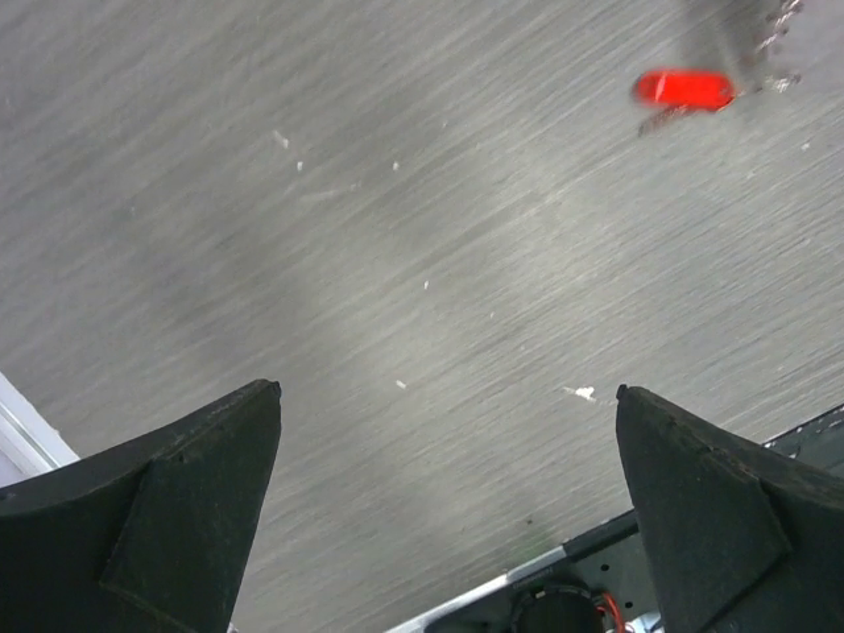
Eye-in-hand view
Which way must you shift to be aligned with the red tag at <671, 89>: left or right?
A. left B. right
B

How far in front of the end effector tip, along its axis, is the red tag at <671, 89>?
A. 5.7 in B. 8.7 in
B

